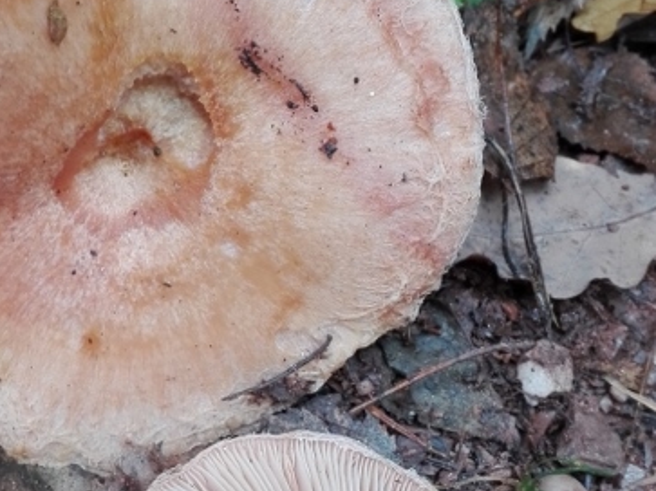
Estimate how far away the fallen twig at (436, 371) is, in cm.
28.0
